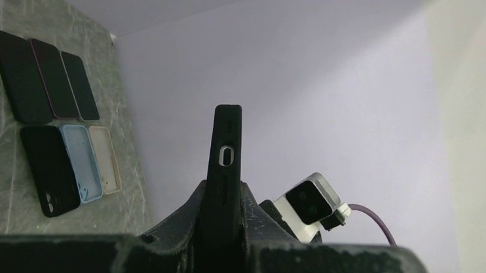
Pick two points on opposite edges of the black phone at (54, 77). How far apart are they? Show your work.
True size ≈ 14.9 cm
Edge pixels: (43, 41), (67, 118)
Size in the image = √((67 - 43)² + (118 - 41)²) = 81 px
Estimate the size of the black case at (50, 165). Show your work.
True size ≈ 15.3 cm
Edge pixels: (38, 125), (64, 213)
Size in the image = √((64 - 38)² + (213 - 125)²) = 92 px
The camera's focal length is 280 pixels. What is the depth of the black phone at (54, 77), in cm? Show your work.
Depth = focal length × true size / size in the image = 280 × 14.9 / 81 = 51.5 cm
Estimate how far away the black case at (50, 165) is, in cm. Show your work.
Depth = focal length × true size / size in the image = 280 × 15.3 / 92 = 46.6 cm
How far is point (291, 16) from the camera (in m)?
0.812
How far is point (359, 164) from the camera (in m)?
0.827
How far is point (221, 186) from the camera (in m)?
0.102
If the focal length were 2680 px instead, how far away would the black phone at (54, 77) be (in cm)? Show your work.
Depth = focal length × true size / size in the image = 2680 × 14.9 / 81 = 493.0 cm
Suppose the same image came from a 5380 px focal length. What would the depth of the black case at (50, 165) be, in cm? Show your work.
Depth = focal length × true size / size in the image = 5380 × 15.3 / 92 = 894.7 cm
